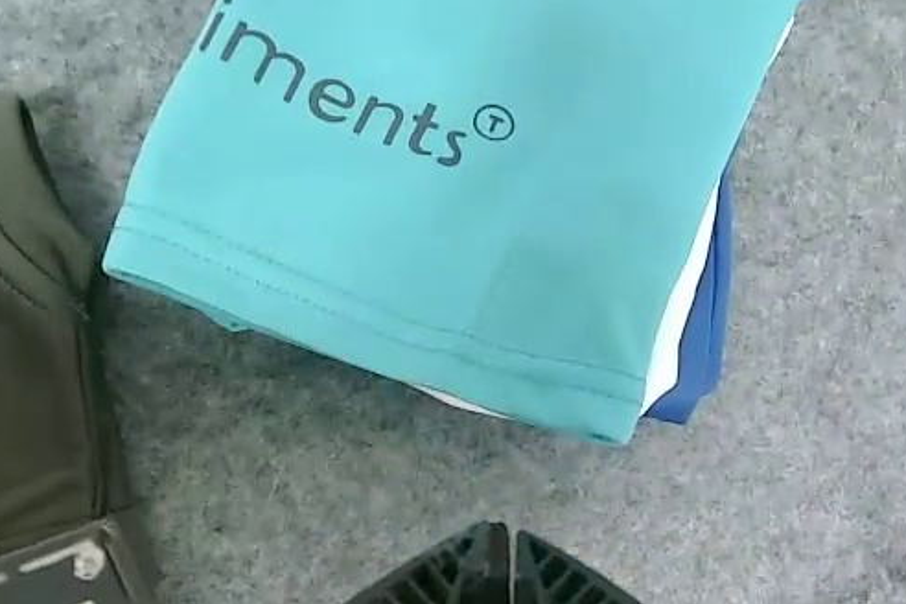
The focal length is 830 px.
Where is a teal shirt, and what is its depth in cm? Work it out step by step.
Location: (477, 175)
Endpoints: (174, 79), (731, 212)
Span in the image = √((731 - 174)² + (212 - 79)²) = 573 px
Real span ≈ 16.9 cm
Distance = focal length · real span / span in the image = 830 · 16.9 / 573 = 24.5 cm
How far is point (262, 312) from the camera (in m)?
0.212
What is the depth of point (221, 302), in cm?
20.9
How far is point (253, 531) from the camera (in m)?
0.252
